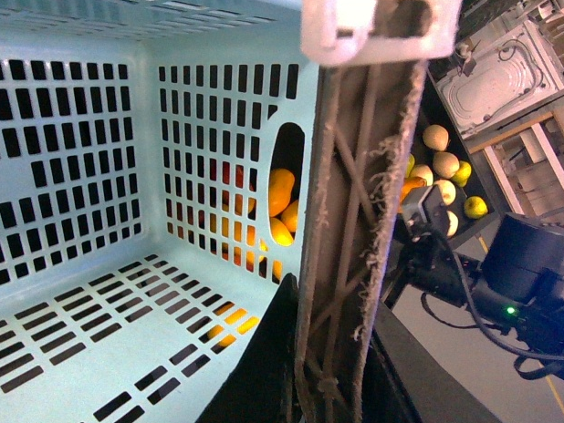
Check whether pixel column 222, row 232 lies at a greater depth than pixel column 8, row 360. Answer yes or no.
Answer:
yes
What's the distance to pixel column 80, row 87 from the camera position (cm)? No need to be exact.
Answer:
around 29 cm
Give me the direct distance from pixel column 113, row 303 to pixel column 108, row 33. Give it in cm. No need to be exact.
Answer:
around 21 cm
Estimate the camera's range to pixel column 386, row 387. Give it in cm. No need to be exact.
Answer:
around 7 cm
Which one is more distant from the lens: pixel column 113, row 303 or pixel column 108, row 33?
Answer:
pixel column 113, row 303
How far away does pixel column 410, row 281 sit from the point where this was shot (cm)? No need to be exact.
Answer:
around 37 cm
